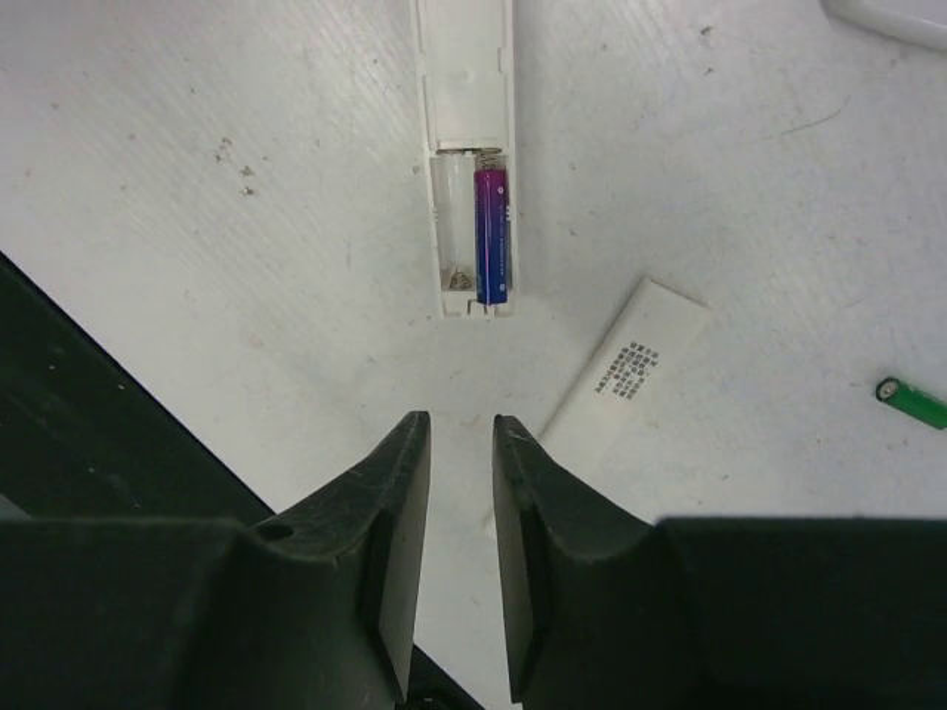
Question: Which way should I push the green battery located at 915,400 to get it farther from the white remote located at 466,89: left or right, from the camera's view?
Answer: right

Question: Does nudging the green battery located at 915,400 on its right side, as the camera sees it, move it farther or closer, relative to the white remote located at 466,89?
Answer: closer

